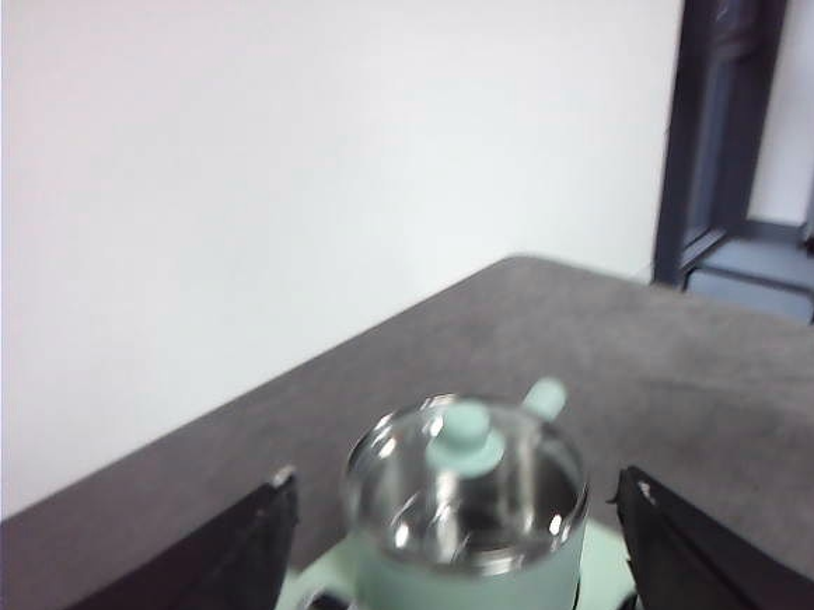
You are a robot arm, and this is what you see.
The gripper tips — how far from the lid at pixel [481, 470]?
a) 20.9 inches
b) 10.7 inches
b) 10.7 inches
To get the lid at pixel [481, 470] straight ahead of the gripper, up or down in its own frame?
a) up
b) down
b) down
